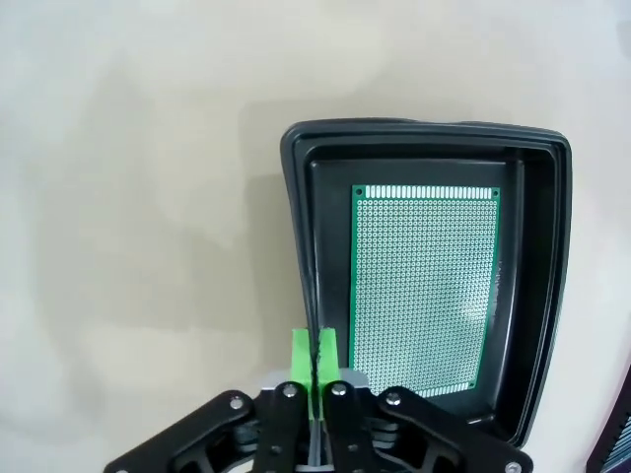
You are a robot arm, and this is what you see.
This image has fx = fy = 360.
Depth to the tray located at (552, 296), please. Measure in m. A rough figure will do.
0.16 metres
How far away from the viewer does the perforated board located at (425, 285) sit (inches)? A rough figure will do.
7 inches
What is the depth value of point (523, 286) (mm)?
174 millimetres
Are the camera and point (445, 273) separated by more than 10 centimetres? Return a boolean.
True
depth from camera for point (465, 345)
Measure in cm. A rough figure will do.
18 centimetres
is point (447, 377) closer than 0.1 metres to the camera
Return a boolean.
False
